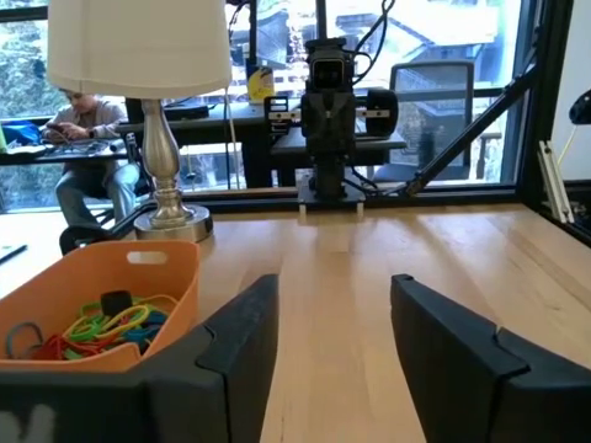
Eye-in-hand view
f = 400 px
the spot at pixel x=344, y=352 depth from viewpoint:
37 cm.
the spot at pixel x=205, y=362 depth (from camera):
6 cm.
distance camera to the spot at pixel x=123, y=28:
50 cm.
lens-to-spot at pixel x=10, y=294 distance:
34 cm.
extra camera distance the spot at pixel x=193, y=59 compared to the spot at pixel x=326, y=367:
18 cm.
